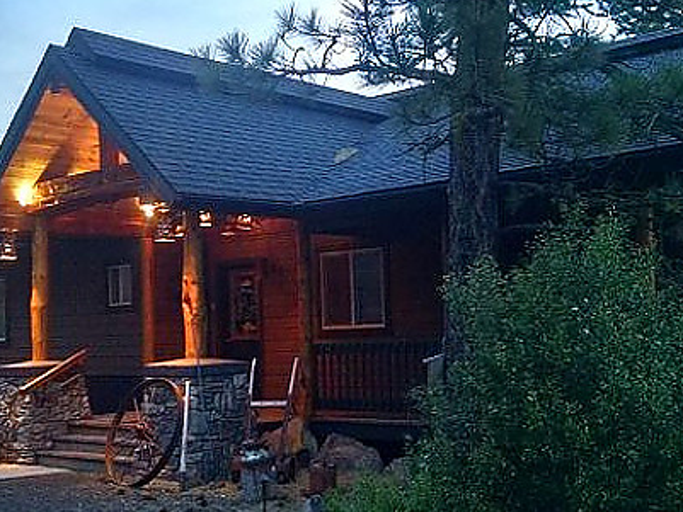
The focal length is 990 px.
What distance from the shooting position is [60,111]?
509 inches

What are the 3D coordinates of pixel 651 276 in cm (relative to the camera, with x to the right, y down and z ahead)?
(205, 13, 645)

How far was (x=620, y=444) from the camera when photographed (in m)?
5.60

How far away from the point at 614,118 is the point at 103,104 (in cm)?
643

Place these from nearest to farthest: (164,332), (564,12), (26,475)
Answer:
(564,12)
(26,475)
(164,332)

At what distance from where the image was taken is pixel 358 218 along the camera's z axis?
39.7ft

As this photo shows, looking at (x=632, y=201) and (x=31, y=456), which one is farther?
(x=31, y=456)

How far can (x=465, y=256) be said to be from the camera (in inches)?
333

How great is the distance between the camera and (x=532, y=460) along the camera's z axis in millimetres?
5760

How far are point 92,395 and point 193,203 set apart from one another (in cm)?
680

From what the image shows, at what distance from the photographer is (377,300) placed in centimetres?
1349

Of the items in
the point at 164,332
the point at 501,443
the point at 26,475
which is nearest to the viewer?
the point at 501,443

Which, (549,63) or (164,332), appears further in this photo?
(164,332)

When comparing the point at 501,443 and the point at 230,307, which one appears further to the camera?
the point at 230,307

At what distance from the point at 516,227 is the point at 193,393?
4079 millimetres

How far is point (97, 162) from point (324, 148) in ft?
10.8

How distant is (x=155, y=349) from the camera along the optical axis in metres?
14.3

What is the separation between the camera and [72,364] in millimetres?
13626

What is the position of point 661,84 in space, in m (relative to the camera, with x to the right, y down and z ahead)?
(2.50, -1.34, 7.64)

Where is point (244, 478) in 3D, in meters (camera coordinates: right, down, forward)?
(-0.98, 2.26, 9.96)

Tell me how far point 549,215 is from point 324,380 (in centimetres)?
339

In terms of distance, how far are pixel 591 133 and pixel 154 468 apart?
6.00m

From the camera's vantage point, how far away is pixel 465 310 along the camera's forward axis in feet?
21.3
